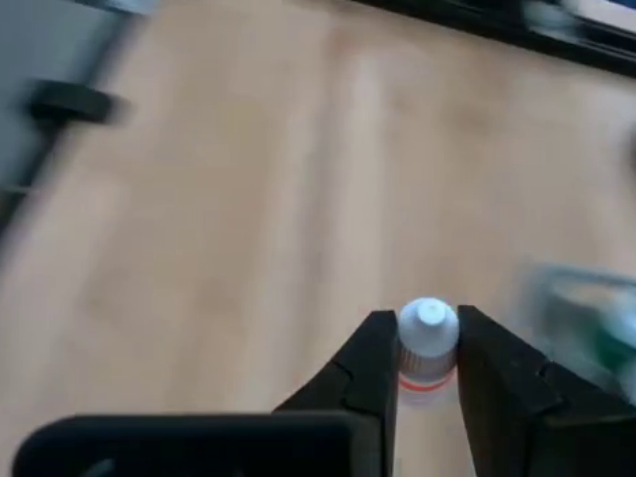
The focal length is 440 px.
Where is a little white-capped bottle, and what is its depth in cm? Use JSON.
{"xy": [424, 342], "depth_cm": 9.4}
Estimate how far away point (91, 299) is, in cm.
24.6
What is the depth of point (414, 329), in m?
0.094
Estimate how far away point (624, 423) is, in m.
0.041
